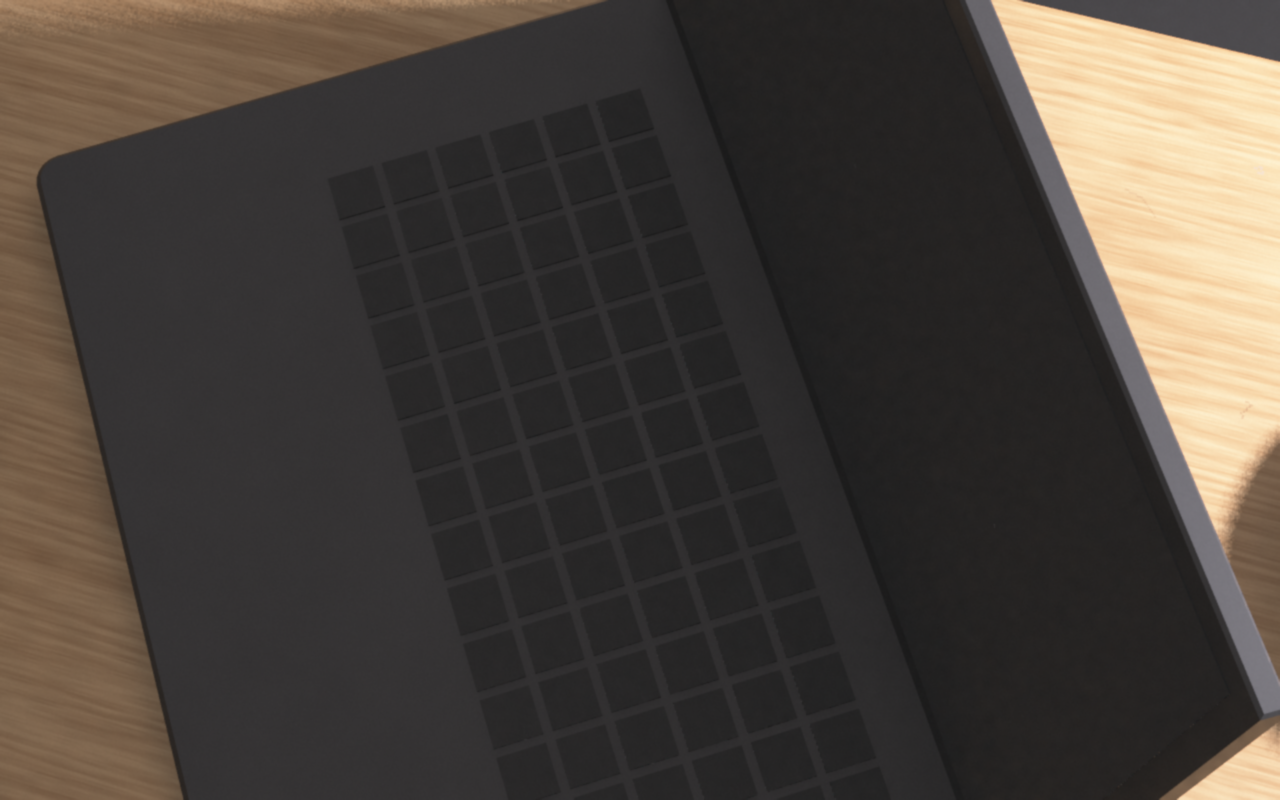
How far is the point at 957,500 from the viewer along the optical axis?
0.661 meters

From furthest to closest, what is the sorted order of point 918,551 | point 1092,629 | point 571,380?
point 571,380 → point 918,551 → point 1092,629

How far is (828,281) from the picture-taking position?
2.377 ft

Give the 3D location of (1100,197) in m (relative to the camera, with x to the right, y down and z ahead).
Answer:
(0.156, -0.069, 0.804)

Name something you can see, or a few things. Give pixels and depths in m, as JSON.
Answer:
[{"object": "laptop", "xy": [647, 428], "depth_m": 0.765}]

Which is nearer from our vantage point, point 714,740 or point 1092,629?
point 1092,629

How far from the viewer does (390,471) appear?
0.764 meters

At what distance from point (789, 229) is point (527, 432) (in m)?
0.107

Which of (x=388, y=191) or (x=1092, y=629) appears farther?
(x=388, y=191)

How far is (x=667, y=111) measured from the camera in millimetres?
809

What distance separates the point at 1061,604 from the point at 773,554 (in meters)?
0.156

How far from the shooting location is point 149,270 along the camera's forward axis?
2.602 feet

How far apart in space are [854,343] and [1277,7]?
0.989m

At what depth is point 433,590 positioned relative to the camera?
0.749 m

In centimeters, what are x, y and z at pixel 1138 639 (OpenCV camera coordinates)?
(11.9, 5.7, 56.7)

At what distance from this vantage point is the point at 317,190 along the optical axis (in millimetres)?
802

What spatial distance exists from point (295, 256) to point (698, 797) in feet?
0.745

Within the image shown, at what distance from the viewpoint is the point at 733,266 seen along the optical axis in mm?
786
